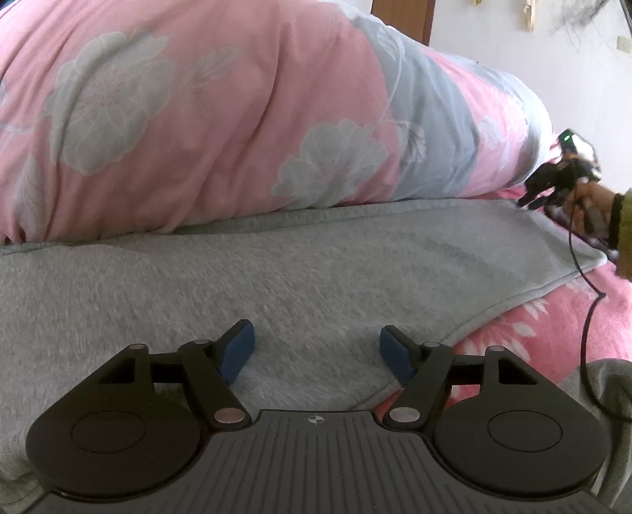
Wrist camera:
What is the distance between the camera and pixel (214, 35)? -> Its depth is about 17.1 cm.
More than 75 cm between the camera and pixel (515, 159)? Answer yes or no. -> no
Give the depth of pixel (255, 395) relative to the camera. -> 11.0 cm, roughly.
Relative to the camera, is pixel (194, 166) nearer than pixel (450, 38)? Answer yes or no. -> yes
